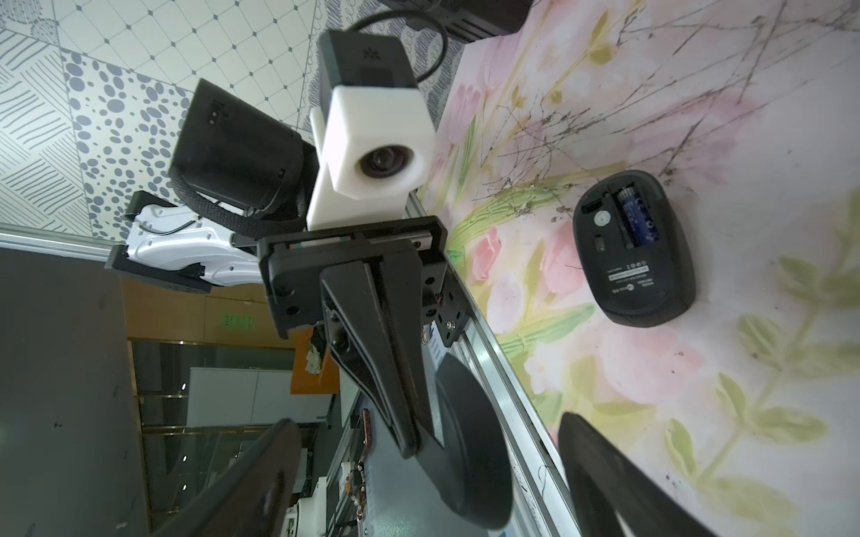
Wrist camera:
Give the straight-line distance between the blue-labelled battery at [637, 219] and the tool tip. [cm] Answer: Looks like 18 centimeters.
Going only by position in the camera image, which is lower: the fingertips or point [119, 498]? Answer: In the camera image, point [119, 498] appears lower than the fingertips.
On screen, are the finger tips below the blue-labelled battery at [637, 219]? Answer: Yes.
